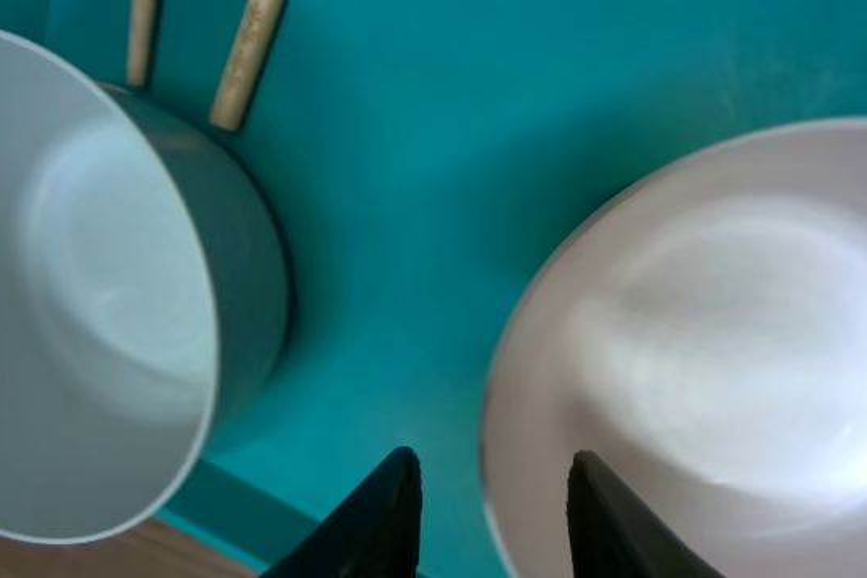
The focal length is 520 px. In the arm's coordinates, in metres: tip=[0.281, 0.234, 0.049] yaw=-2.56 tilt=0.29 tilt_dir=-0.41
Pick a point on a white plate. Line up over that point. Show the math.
White plate: at (755, 344)
Going straight down, the gripper lands at: (522, 374)
Error right in the image: about 0.058 m
Error up in the image: about 0.014 m
Image right, in the arm's axes = (cos(yaw), sin(yaw)) = (cos(-2.56), sin(-2.56)) = (-0.836, -0.549)
Image up, in the arm's axes = (-sin(yaw), cos(yaw)) = (0.549, -0.836)
Move = error right * image right + error up * image up = 0.058 * (-0.836, -0.549) + 0.014 * (0.549, -0.836) = (-0.041, -0.044) m
New position = tip + move = (0.281, 0.234) + (-0.041, -0.044) = (0.240, 0.190) m
Distance to move = sqrt((-0.041)^2 + (-0.044)^2) = 0.060 m
Lined up already (within 0.02 m)? 0.060 >= 0.02, so no
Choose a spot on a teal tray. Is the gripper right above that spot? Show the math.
Teal tray: at (458, 118)
Going straight down, the gripper lands at: (522, 374)
Error right in the image: about -0.019 m
Error up in the image: about 0.070 m
Image right, in the arm's axes = (cos(yaw), sin(yaw)) = (cos(-2.56), sin(-2.56)) = (-0.836, -0.549)
Image up, in the arm's axes = (-sin(yaw), cos(yaw)) = (0.549, -0.836)
Move = error right * image right + error up * image up = -0.019 * (-0.836, -0.549) + 0.070 * (0.549, -0.836) = (0.054, -0.048) m
New position = tip + move = (0.281, 0.234) + (0.054, -0.048) = (0.335, 0.186) m
Distance to move = sqrt(0.054^2 + (-0.048)^2) = 0.072 m
Lined up (within 0.02 m)? 0.072 >= 0.02, so no
